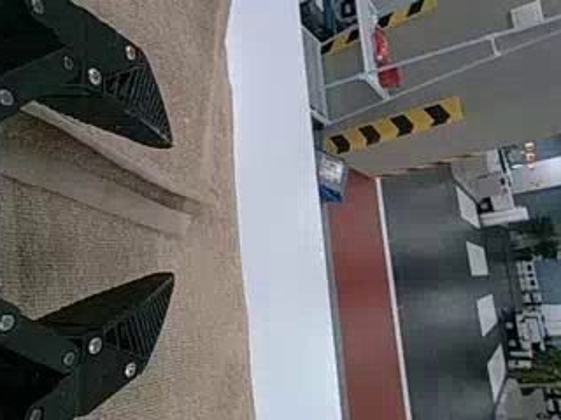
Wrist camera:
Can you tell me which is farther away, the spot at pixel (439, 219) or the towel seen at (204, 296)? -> spot at pixel (439, 219)
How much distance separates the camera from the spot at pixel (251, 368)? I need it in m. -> 0.307
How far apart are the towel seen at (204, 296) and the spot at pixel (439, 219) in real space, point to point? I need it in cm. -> 488.9
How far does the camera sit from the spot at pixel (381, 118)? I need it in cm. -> 205.4
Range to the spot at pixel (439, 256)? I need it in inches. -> 173.4
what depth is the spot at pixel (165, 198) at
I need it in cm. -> 25.1
